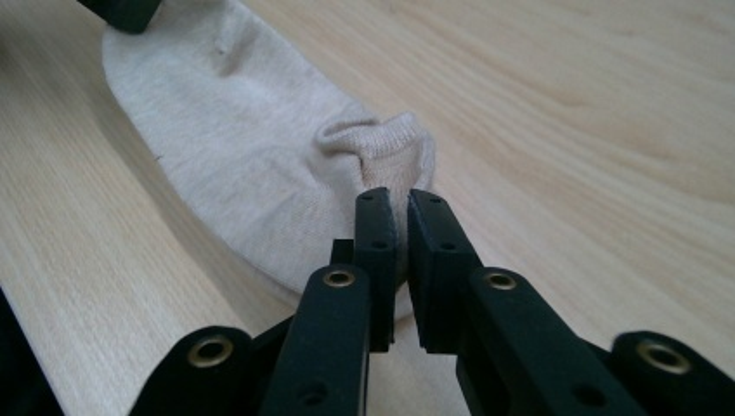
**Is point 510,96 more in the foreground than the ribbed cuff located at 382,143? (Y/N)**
N

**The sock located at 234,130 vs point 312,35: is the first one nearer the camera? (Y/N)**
Y

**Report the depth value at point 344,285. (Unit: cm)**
about 6.9 centimeters

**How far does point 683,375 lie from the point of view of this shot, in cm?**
about 5.2 centimeters

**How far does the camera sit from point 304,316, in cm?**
about 6.1 centimeters

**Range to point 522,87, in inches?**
about 8.5 inches

